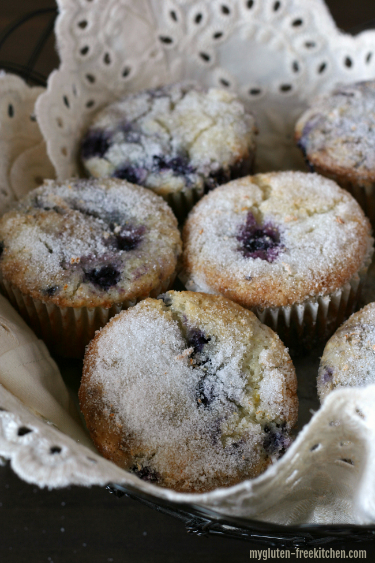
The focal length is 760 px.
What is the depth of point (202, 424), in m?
0.24
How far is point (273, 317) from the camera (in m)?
0.28
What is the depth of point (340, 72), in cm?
35.7
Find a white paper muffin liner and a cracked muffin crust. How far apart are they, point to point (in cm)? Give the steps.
White paper muffin liner: pixel (309, 312), depth ~ 28.0 cm
Cracked muffin crust: pixel (190, 391), depth ~ 24.9 cm
Gap in the image plane ~ 5.0 cm
Depth gap = 28.0 - 24.9 = 3.1 cm
Straight-line distance = sqrt(gap in the image plane**2 + depth gap**2) = sqrt(5.0**2 + 3.1**2) = 5.9 cm
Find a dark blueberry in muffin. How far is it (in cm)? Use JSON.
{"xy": [259, 239], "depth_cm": 28.7}
